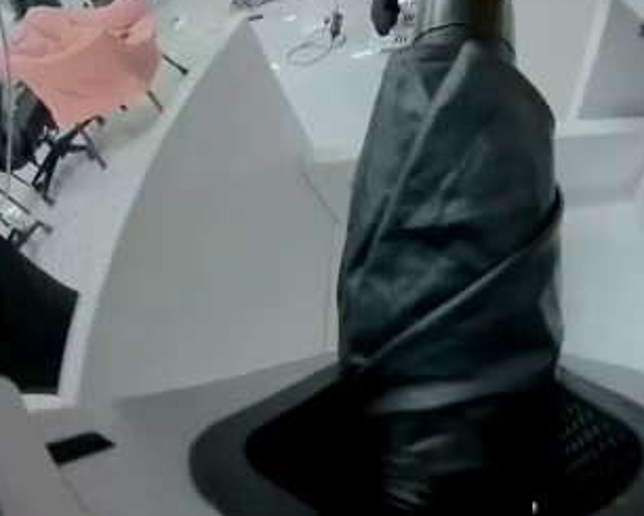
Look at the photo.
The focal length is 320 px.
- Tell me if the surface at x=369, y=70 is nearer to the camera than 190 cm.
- yes
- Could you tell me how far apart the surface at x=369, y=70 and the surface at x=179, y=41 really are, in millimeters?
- 1741 mm
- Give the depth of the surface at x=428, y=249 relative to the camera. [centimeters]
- 7.1 cm
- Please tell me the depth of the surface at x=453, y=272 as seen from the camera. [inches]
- 2.7 in
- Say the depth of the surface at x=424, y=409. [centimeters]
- 7.0 cm
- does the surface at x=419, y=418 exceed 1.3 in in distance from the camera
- yes
